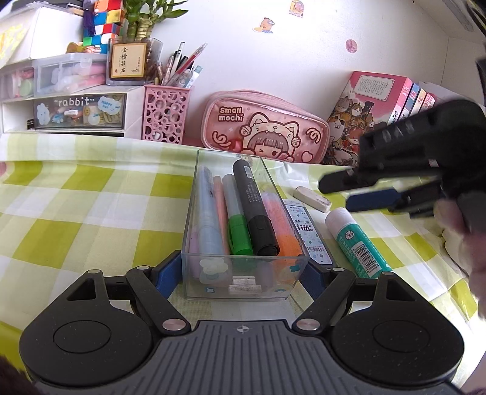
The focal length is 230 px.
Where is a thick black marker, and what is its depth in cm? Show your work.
Location: (254, 210)
Edges: (243, 212), (264, 206)
Apparent size = sqrt((264 - 243)**2 + (212 - 206)**2) = 22 px
Actual size ~ 1.8 cm
Distance from the camera = focal length * actual size / apparent size = 230 * 1.8 / 22 = 18.8 cm
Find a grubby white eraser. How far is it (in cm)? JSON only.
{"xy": [313, 197], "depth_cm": 28.3}
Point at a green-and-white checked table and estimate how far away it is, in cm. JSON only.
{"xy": [91, 213], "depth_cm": 17.9}
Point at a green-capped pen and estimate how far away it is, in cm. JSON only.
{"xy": [238, 231], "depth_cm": 16.2}
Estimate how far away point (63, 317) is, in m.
0.050
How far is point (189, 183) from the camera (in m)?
0.265
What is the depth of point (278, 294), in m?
0.141
